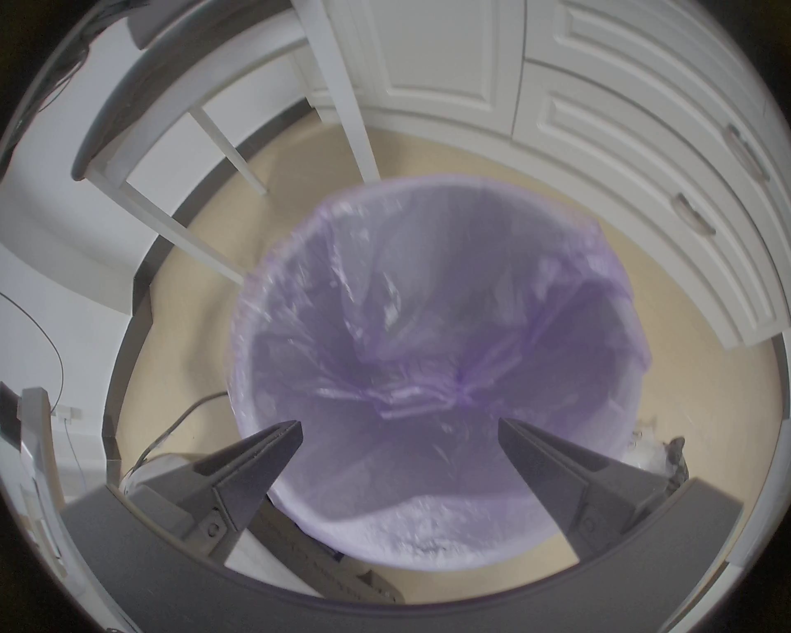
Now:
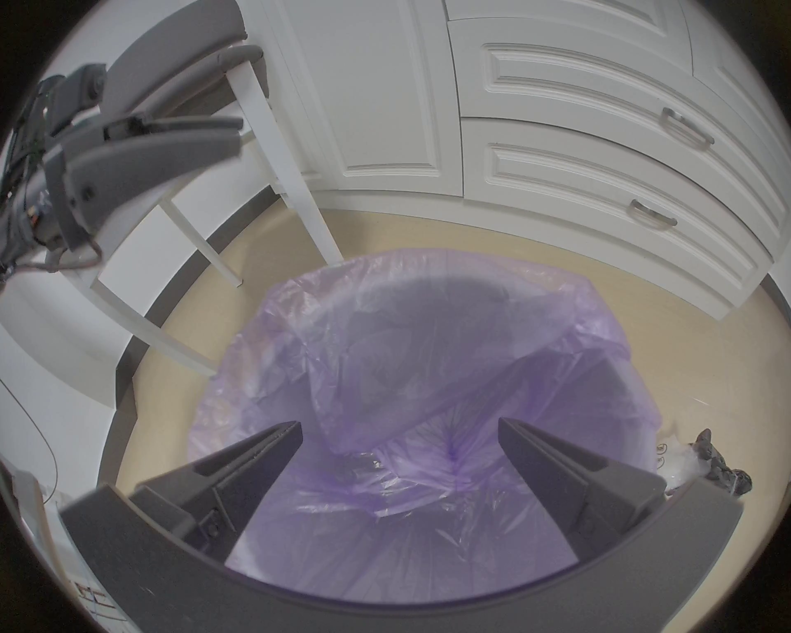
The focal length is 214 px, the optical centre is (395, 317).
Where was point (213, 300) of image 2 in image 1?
[237, 208]
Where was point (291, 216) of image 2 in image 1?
[326, 130]
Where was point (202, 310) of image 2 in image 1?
[226, 217]
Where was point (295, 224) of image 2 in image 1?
[329, 138]
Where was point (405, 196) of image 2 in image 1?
[450, 124]
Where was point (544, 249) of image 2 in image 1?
[581, 213]
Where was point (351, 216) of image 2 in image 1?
[389, 136]
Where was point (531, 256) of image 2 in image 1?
[566, 215]
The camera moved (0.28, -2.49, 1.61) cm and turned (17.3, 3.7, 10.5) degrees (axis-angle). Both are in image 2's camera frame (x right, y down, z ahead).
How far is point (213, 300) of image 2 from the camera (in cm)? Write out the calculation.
In image 1: (237, 208)
Lens distortion: too large to triangulate
Estimated depth ≈ 61.0 cm
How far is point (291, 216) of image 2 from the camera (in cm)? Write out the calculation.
In image 1: (326, 130)
Lens distortion: too large to triangulate
Estimated depth ≈ 78.3 cm
